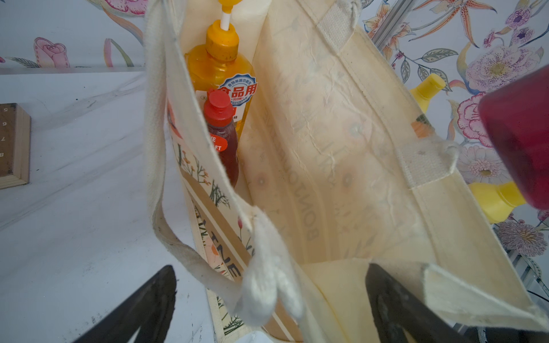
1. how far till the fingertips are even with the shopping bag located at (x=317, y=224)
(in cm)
Around 11.9 centimeters forward.
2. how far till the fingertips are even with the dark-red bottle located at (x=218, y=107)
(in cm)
Around 12.1 centimeters forward.
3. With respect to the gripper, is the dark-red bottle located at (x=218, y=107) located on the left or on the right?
Going by the photo, left.
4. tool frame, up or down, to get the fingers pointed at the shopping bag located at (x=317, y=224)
It's down in the gripper's frame.
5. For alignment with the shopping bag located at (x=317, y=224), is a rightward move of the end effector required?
yep
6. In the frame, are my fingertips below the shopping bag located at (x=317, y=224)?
Yep.
